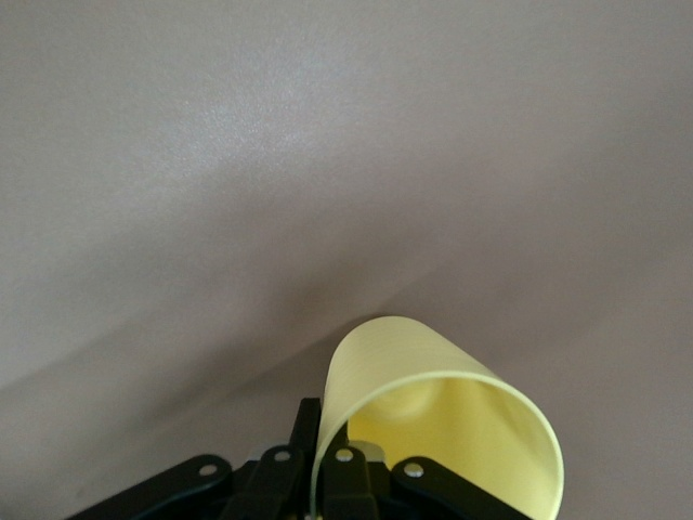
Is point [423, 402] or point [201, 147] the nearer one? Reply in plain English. Looks like point [201, 147].
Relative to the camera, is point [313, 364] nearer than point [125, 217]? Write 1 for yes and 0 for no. 0
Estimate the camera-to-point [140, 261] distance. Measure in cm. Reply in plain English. Its depth is about 17.7 centimetres.
